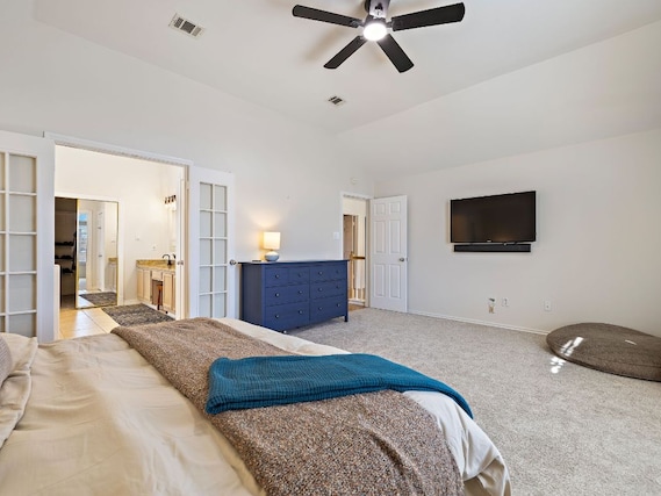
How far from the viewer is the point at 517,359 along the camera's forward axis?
3.23 meters

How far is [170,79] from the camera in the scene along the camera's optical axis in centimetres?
352

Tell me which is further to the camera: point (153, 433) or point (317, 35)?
point (317, 35)

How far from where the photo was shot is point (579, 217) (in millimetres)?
3971

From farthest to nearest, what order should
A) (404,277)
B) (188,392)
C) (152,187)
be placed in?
1. (152,187)
2. (404,277)
3. (188,392)

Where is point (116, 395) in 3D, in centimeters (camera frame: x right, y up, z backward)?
(-68, -47, -104)

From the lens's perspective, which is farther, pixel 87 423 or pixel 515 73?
pixel 515 73

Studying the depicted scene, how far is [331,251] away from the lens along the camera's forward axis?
5328 millimetres

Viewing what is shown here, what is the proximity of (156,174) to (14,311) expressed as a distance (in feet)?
15.4

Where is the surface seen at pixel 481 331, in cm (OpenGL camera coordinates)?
(203, -112, -432)

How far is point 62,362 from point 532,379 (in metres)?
3.24

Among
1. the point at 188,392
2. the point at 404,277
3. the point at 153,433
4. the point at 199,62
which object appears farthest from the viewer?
the point at 404,277

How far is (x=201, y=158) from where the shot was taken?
383 cm

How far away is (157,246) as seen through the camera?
6.90 m

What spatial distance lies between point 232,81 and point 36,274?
106 inches

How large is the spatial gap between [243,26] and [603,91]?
361 cm

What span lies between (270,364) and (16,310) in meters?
2.77

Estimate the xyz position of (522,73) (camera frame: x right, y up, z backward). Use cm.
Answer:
(202, 184, -338)

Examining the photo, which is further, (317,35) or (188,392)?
(317,35)

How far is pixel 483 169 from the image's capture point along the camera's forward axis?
4.76 metres

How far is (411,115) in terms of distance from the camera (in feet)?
14.5

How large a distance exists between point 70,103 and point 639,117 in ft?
18.7

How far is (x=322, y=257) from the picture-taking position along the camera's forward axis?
5.20 metres
